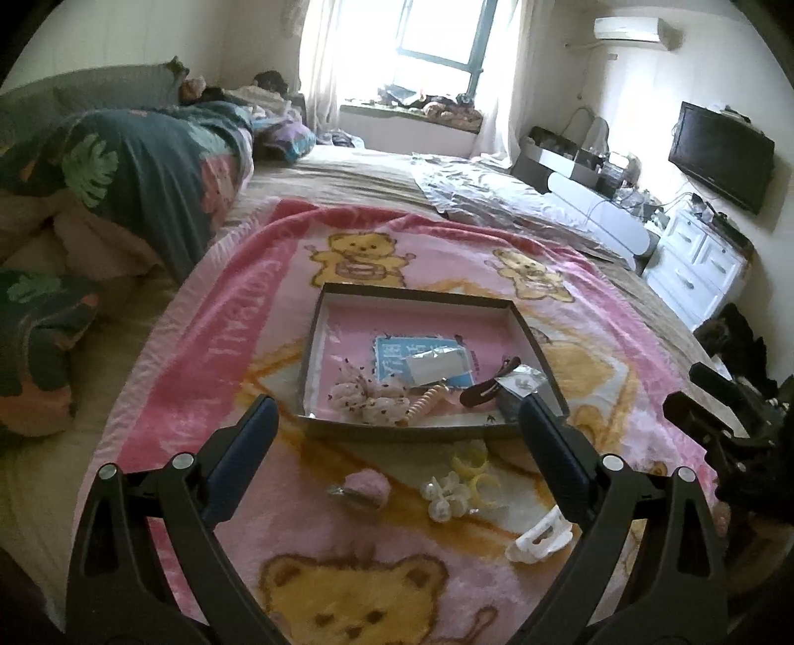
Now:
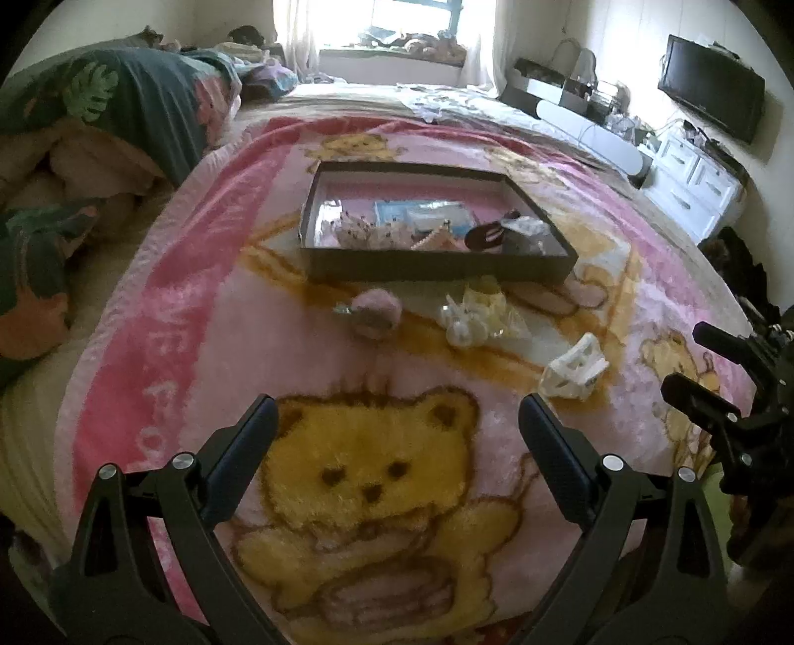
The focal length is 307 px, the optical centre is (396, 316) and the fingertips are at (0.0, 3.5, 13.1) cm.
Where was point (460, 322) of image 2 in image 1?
[442, 502]
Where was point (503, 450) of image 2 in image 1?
[463, 607]
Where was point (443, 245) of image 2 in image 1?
[438, 404]
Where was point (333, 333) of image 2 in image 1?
[327, 500]
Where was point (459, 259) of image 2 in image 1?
[451, 431]
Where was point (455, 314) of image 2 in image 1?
[438, 495]
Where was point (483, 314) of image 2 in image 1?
[464, 495]
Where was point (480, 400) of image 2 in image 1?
[449, 568]
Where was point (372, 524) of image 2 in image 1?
out of view
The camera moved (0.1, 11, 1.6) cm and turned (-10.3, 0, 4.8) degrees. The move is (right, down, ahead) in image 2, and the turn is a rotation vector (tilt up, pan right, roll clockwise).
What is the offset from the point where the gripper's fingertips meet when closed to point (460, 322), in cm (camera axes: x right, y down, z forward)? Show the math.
Same point in image 1: (442, 502)
Lens distortion: too large to triangulate
Depth by eye ≈ 23.6 cm
Right of the camera = (x − centre x) × depth / focal length = (460 − 396) × 23.6 / 307 = 4.9 cm
Down from the camera = (y − centre y) × depth / focal length = (322 − 316) × 23.6 / 307 = 0.5 cm
Offset = (right, down, depth) − fingertips = (4.9, 0.5, 23.6) − (0.0, 3.5, 13.1) = (4.9, -3.0, 10.5) cm
Between the fingers? no
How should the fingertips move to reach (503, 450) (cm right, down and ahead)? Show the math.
Same point in image 1: (463, 607)
Lens distortion: too large to triangulate
Depth by eye ≈ 18.3 cm
Right of the camera ≈ 7.2 cm
Down from the camera ≈ 9.1 cm
Offset = (right, down, depth) − fingertips = (7.2, 9.1, 18.3) − (0.0, 3.5, 13.1) = (7.2, 5.6, 5.2) cm
Between the fingers? no
